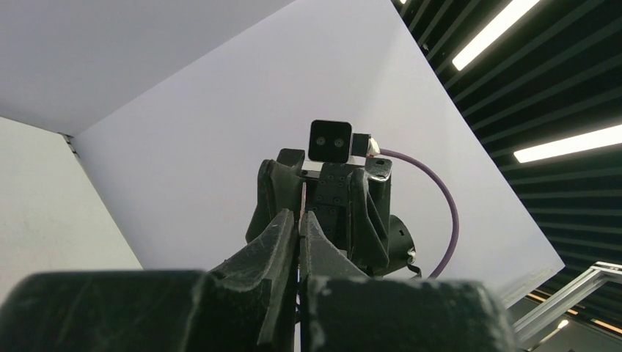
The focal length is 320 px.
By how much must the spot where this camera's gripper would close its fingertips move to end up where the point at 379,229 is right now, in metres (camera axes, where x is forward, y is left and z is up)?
(0.063, -0.052, -0.017)

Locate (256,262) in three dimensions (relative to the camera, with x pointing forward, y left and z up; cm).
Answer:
(8.5, 1.4, -2.2)

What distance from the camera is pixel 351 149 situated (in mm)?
319

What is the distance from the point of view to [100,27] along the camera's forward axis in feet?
1.98

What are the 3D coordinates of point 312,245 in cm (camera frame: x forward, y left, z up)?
(9.9, -0.1, -2.0)

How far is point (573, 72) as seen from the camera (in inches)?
74.05

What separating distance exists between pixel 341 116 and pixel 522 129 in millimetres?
2282

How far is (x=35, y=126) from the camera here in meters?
0.72

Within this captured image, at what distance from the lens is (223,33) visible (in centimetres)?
84.0

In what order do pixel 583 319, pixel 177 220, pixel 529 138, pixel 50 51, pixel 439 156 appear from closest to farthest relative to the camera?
pixel 50 51, pixel 177 220, pixel 439 156, pixel 529 138, pixel 583 319

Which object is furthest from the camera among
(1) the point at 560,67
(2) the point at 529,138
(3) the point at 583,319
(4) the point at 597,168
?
(3) the point at 583,319

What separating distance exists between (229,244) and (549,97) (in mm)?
2342

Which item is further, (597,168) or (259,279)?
(597,168)

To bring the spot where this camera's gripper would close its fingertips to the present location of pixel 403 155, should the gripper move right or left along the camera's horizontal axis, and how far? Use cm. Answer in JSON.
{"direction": "right", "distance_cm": 25.0}

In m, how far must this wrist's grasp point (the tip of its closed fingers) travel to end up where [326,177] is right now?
0.13

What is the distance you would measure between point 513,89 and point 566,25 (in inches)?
22.54

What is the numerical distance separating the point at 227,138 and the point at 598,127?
2.37m

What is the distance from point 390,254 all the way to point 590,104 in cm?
235.9

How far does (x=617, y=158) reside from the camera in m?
2.05

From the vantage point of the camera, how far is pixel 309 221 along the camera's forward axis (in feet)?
0.41

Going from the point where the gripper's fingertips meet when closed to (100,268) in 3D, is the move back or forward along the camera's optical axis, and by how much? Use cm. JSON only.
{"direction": "forward", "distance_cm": 46.6}

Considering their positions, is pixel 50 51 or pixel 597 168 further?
pixel 597 168

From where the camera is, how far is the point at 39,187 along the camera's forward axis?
23.56 inches

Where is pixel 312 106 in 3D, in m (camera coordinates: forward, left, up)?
(0.873, -0.010, 0.201)

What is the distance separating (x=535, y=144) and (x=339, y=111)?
2.38m

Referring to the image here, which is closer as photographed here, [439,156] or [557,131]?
[439,156]

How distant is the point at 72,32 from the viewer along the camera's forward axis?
57.7 centimetres
